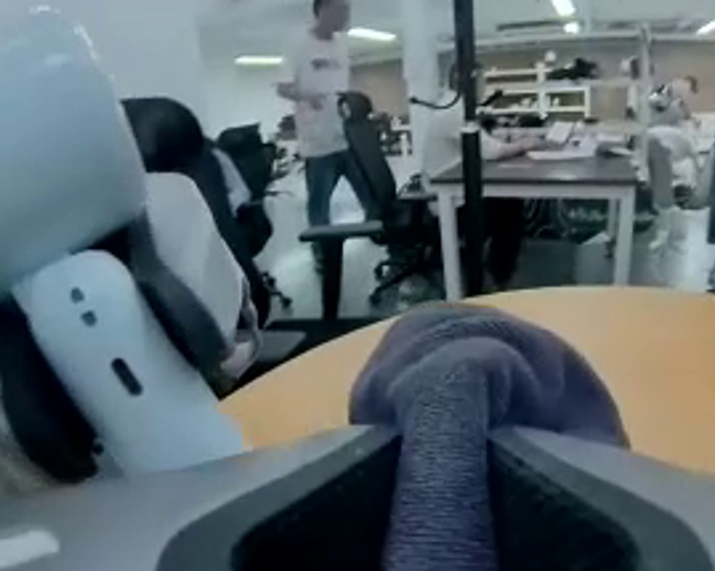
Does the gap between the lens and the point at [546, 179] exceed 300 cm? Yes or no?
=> no
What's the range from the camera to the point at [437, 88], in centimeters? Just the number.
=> 285.8
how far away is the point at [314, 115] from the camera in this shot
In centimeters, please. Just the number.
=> 222.6
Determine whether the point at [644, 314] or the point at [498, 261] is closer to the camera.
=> point at [644, 314]
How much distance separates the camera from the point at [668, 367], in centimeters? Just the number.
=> 35.2
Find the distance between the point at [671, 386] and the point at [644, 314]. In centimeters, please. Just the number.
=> 14.2
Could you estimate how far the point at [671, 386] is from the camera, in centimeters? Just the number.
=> 33.0
